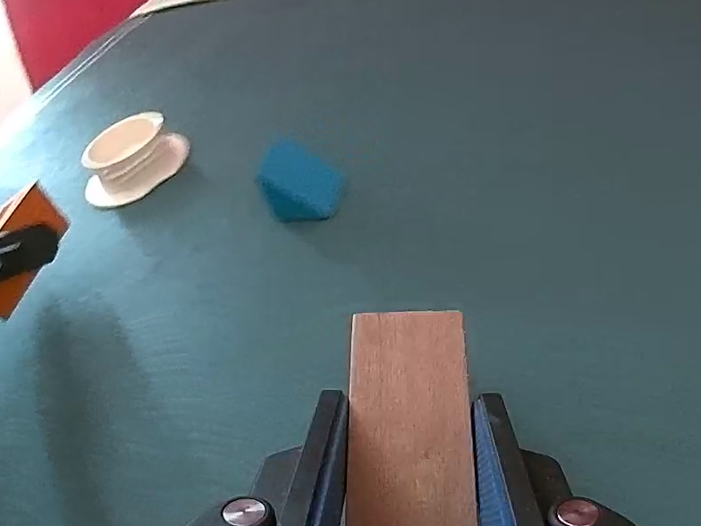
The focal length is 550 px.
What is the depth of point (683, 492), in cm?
13.6
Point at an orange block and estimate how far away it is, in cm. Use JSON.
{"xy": [7, 294], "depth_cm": 19.2}
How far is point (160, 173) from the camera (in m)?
0.278
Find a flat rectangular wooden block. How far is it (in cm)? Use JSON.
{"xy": [412, 436], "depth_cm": 11.2}
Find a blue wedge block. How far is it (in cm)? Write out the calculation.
Pixel: (300, 182)
Edges: (260, 166), (338, 205)
Apparent size = √((338 − 260)² + (205 − 166)²) = 87 px
Real size ≈ 3.8 cm
Depth = focal length × real size / apparent size = 550 × 3.8 / 87 = 24.0 cm
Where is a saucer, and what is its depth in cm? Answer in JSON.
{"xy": [135, 156], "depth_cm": 26.5}
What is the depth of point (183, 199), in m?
0.265
